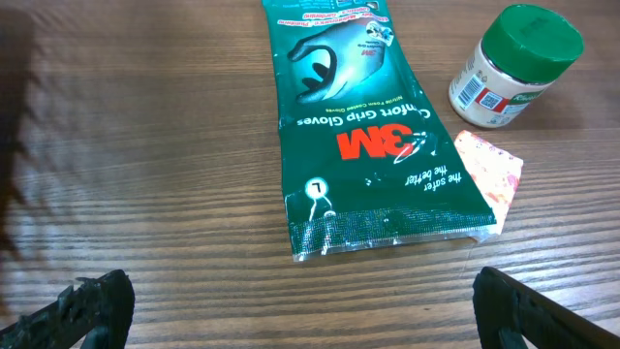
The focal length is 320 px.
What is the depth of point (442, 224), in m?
0.214
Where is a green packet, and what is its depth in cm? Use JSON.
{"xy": [380, 190], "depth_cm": 22.0}
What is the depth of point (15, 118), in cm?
24.7
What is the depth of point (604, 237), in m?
0.254
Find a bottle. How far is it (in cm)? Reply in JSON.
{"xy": [528, 48], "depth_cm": 22.9}
